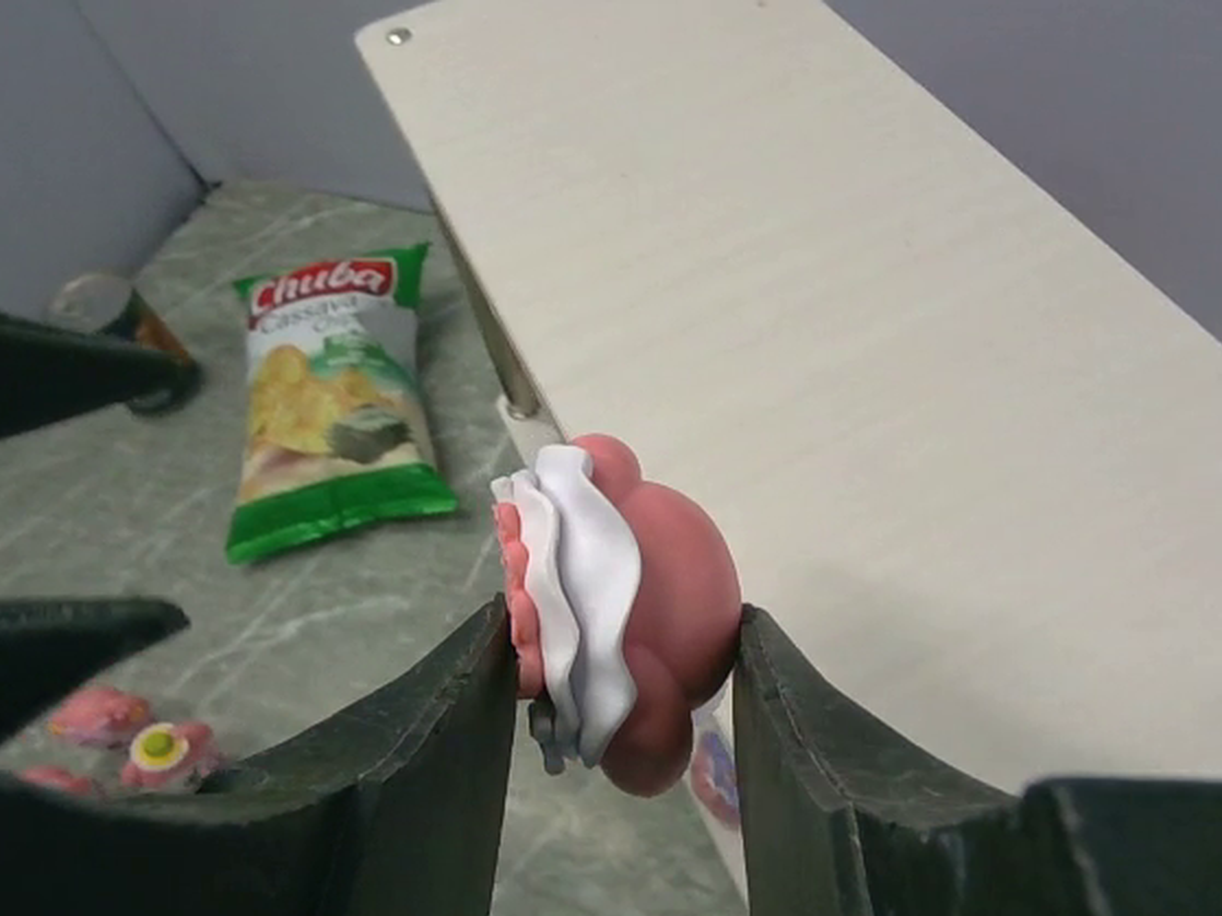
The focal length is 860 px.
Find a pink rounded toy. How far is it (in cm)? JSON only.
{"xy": [621, 569], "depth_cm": 12.6}
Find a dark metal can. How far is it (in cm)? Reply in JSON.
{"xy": [101, 304], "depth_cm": 69.7}
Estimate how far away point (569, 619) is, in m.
0.122
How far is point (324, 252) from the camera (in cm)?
86.6
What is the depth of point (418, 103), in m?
0.380
